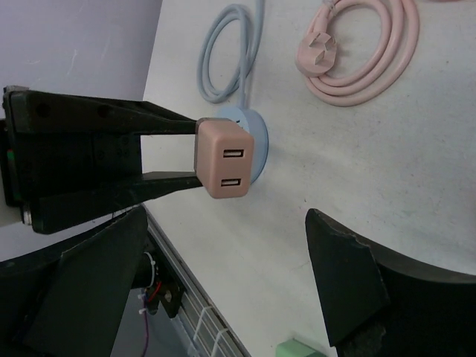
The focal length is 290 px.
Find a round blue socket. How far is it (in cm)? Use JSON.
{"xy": [248, 119], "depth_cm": 33.0}
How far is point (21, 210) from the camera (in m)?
0.173
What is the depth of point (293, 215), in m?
0.305
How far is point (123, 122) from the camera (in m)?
0.181
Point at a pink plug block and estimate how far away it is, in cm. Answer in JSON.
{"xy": [224, 145], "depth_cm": 16.3}
